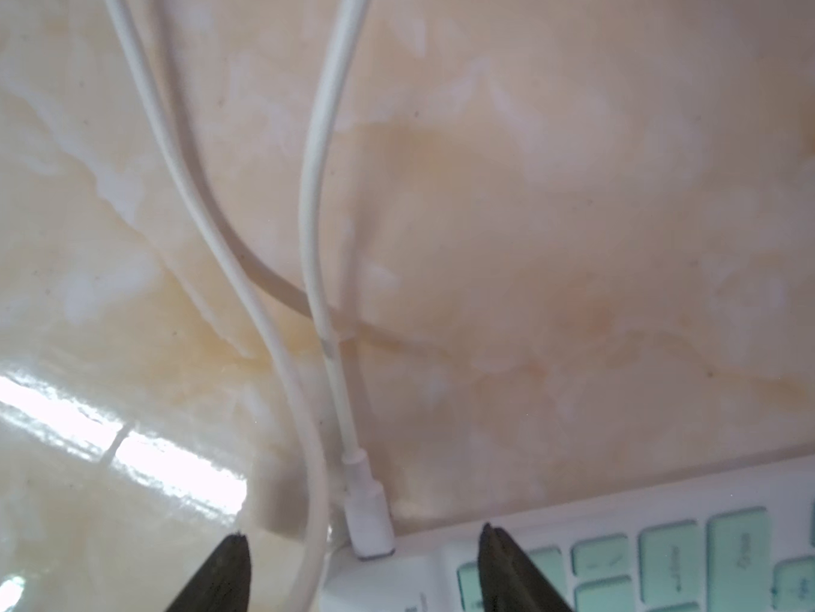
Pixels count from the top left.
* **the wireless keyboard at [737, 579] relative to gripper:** Right 9.4 cm / down 1.0 cm / forward 0.2 cm.
